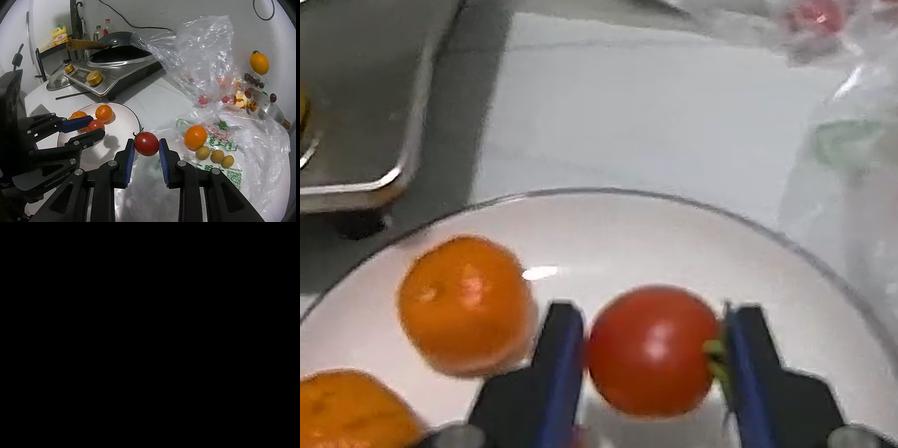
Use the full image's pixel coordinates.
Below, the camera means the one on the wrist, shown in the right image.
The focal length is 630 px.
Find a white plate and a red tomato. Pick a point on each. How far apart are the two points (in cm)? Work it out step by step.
White plate: at (810, 275), depth ≈ 17.8 cm
Red tomato: at (652, 353), depth ≈ 11.3 cm
Gap across the image ≈ 4.7 cm
Depth gap = 17.8 - 11.3 = 6.5 cm
Straight-line distance = √(gap across the image² + depth gap²) = √(4.7² + 6.5²) = 8.0 cm
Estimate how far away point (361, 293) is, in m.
0.18
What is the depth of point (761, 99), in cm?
31.5
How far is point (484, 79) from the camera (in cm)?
34.2
